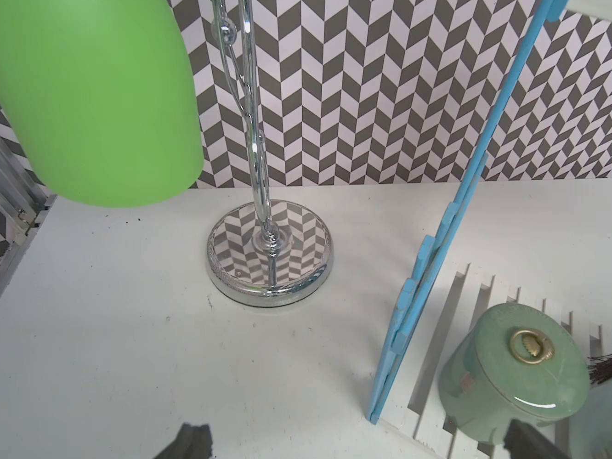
Operator: How much do the fingers need to go left or right to get in line with the small sage green canister at pixel x=514, y=373?
Robot: right by 5 inches
Operator: How far must the jaws travel forward to reach the level of the small sage green canister at pixel x=514, y=373?
Robot: approximately 4 inches
